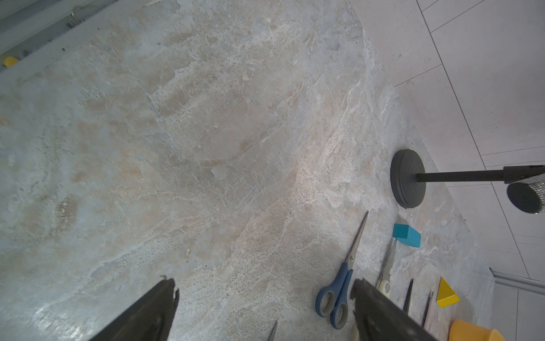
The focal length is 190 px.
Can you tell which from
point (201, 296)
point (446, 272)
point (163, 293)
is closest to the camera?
point (163, 293)

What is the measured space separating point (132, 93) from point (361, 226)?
1.113 ft

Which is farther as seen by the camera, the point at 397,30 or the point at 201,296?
the point at 397,30

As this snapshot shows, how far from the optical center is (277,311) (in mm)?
225

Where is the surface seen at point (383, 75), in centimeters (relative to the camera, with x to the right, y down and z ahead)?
(23.5, -19.2, 38.0)

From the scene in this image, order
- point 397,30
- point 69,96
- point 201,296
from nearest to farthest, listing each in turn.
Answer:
point 69,96 → point 201,296 → point 397,30

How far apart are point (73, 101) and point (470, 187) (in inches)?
28.73

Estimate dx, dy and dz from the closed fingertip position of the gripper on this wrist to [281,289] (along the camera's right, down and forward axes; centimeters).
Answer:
(1.9, 7.4, 13.4)

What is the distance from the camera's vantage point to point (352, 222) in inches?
11.92

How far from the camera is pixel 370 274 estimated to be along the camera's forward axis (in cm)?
31.7

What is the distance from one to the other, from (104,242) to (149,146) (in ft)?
0.264

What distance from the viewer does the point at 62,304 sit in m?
0.137

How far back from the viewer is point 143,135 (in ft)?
0.556

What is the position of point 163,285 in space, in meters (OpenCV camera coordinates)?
(-0.047, 0.046, 0.088)

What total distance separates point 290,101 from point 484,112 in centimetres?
39.8

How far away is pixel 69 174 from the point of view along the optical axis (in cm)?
14.4

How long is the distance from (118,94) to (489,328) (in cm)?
106.2

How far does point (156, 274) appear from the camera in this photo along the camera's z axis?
167mm

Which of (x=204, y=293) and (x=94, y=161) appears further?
(x=204, y=293)

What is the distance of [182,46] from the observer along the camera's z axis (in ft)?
0.628

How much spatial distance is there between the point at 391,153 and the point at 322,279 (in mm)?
267

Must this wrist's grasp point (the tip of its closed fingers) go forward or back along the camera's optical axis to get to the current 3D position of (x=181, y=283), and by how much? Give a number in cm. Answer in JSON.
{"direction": "forward", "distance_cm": 8.2}

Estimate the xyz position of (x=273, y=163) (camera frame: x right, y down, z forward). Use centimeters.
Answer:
(0.9, -1.7, 23.6)

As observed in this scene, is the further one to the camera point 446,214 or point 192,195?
point 446,214

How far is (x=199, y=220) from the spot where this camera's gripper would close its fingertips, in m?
0.114

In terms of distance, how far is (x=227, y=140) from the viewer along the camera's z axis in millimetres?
208

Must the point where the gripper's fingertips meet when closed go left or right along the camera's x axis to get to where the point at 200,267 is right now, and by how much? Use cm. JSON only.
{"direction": "left", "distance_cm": 6.3}
